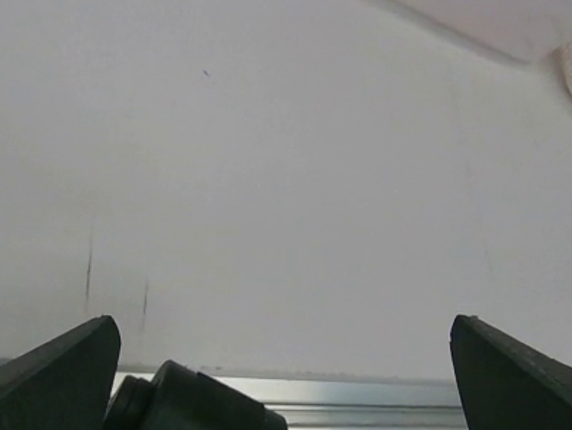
Input: How far back from the lens is the point at (79, 227)?
Output: 16.3 inches
Input: Which is the more distant of the point at (198, 55) and the point at (76, 93)?
Output: the point at (198, 55)
Input: Tell me if the point at (244, 427) is farther away than the point at (172, 305).
Output: no
Input: Looking at this photo, what's the depth of the point at (568, 403)?
Output: 3.3 inches
Input: depth of the point at (514, 42)
Output: 28.7 inches
